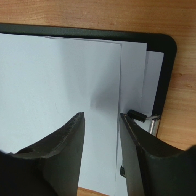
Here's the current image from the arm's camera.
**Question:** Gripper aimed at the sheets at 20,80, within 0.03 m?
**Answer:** no

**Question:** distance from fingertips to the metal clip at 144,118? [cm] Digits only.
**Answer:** 3.6

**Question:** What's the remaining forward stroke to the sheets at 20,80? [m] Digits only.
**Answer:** 0.038

